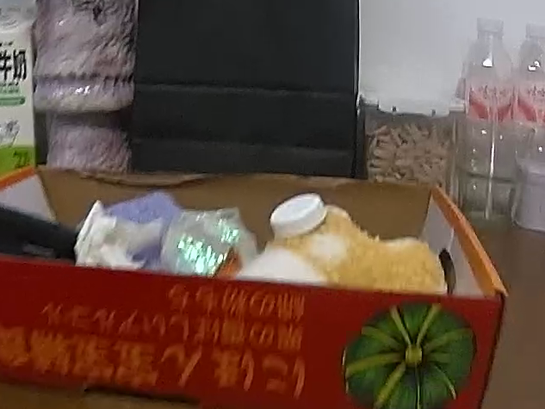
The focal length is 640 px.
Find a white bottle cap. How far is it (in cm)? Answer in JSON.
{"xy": [296, 214], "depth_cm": 34.0}
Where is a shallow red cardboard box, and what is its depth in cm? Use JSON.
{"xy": [219, 343], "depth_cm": 28.8}
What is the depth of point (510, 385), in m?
0.33
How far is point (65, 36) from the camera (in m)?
0.72
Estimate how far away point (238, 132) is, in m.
0.71
